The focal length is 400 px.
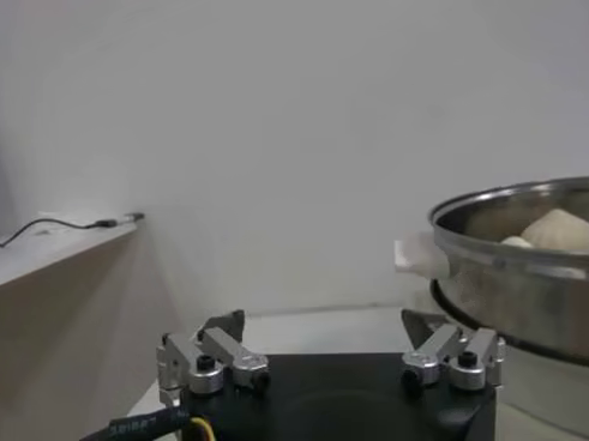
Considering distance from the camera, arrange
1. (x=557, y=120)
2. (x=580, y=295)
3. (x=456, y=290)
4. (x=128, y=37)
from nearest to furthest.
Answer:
1. (x=580, y=295)
2. (x=456, y=290)
3. (x=557, y=120)
4. (x=128, y=37)

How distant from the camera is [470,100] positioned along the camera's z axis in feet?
2.00

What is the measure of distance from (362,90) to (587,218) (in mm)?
365

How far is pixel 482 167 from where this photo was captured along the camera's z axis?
2.061 feet

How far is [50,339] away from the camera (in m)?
0.83

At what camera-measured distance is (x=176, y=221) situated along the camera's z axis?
2.410 feet

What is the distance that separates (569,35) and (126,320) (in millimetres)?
910

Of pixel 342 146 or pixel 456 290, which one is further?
pixel 342 146

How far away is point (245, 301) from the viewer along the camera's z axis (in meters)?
0.74

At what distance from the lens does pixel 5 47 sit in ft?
2.38

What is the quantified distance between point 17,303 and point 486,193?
2.975 feet

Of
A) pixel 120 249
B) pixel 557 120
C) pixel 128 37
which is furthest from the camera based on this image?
pixel 120 249

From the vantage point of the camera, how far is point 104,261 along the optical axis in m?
0.78

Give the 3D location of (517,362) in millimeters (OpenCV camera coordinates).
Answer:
(155, 99, 268)

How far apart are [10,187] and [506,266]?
34.51 inches

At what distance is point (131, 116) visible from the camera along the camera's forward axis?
71.0 cm

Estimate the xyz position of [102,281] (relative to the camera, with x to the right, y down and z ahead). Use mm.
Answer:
(-380, 120, 784)

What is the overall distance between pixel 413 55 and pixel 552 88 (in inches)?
8.49

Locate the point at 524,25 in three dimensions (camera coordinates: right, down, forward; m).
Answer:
(0.344, -0.291, 0.578)

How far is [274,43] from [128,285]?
526 millimetres

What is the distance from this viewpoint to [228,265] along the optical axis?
0.74 meters

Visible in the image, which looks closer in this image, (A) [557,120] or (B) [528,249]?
(B) [528,249]
